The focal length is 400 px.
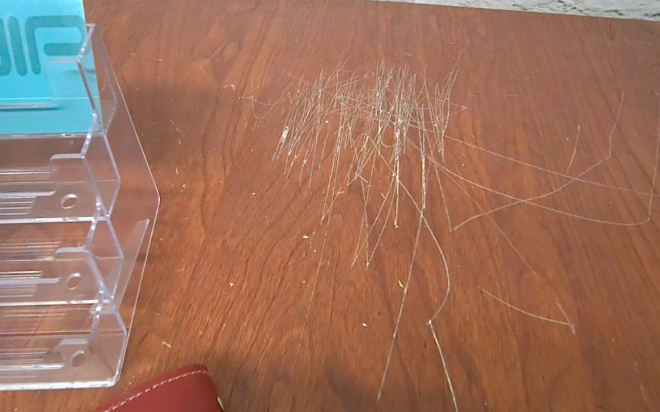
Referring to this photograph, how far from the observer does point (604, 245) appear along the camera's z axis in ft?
0.756

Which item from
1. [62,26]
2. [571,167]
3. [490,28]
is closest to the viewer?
[62,26]

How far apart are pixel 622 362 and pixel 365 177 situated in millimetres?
150

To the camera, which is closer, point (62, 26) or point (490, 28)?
point (62, 26)

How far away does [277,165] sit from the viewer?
0.252 metres

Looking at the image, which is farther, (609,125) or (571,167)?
(609,125)

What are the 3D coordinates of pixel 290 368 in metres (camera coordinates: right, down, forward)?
(-0.019, 0.068, 0.173)

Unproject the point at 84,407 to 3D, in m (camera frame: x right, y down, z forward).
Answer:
(-0.104, 0.080, 0.155)

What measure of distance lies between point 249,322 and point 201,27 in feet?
0.897

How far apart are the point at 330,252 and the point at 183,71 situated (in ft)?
0.641

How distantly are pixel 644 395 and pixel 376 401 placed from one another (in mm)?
115

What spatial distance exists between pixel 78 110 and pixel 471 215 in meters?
0.205

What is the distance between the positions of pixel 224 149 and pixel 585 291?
0.711 feet

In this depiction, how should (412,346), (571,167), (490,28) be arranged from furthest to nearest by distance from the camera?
(490,28) > (571,167) > (412,346)

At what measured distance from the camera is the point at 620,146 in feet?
0.936

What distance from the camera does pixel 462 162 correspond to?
0.870 ft

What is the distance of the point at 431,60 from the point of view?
340mm

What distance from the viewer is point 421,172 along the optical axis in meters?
0.257

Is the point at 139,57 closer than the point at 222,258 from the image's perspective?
No

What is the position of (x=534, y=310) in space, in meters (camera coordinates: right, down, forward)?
(0.098, 0.048, 0.202)

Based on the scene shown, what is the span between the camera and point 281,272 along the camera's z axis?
204 mm

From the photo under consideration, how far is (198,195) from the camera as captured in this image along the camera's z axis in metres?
0.231

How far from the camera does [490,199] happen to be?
9.70 inches
